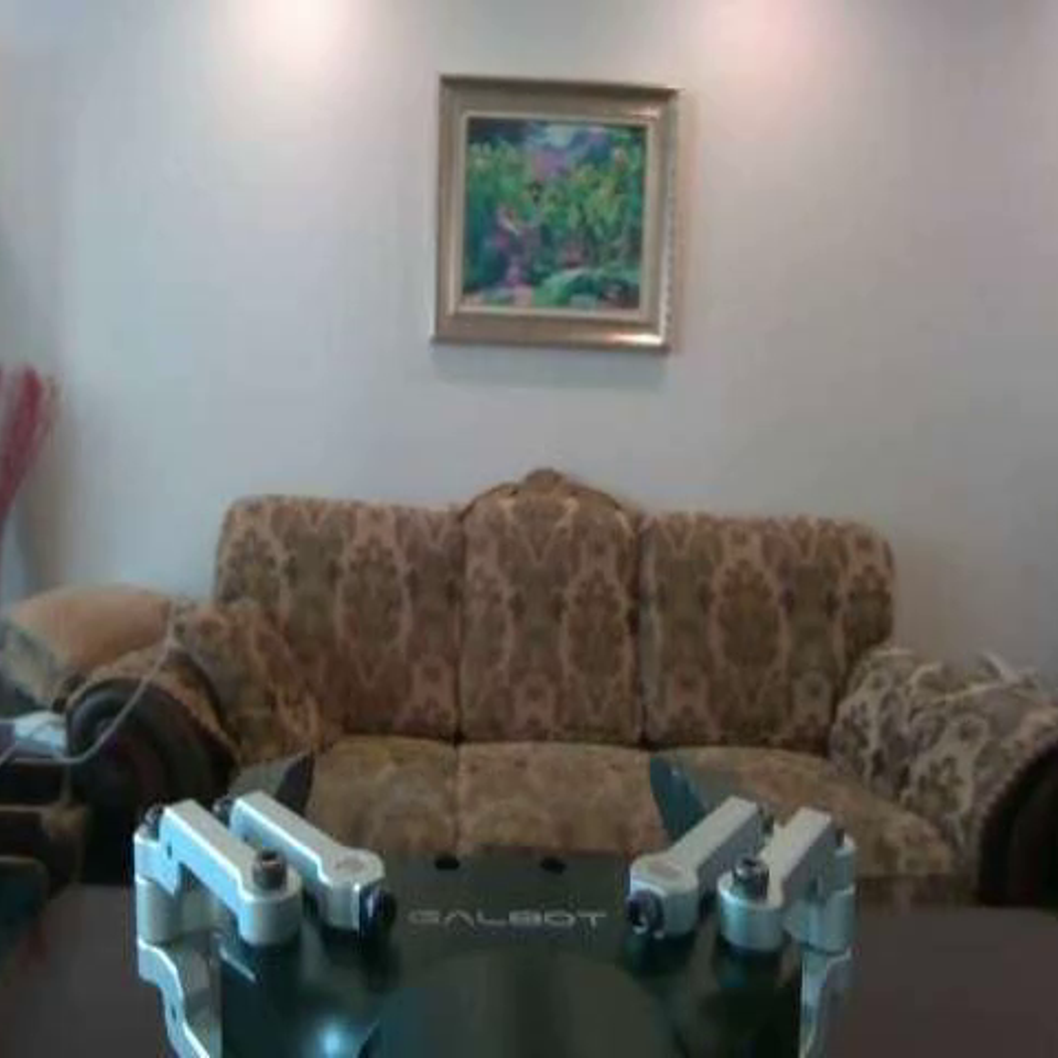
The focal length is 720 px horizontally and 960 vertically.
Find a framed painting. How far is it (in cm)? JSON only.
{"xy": [554, 166], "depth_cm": 234.2}
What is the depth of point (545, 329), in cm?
237.7
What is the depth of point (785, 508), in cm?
237.4
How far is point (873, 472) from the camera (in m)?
2.364
